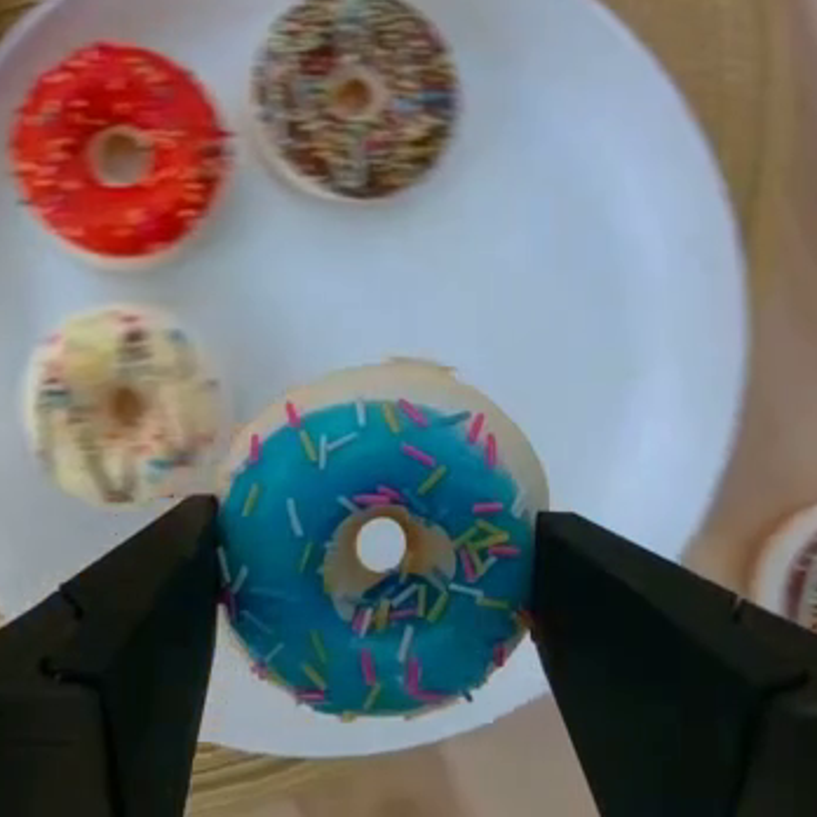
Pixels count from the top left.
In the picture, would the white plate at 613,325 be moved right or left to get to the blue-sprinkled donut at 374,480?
left

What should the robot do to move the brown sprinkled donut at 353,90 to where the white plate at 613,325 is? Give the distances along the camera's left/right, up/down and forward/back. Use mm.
right by 62 mm, then down by 54 mm, then forward by 4 mm

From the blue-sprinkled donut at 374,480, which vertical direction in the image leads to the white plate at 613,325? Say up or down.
up

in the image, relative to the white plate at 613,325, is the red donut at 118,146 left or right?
left

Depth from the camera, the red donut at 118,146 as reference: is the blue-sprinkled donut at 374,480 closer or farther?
closer

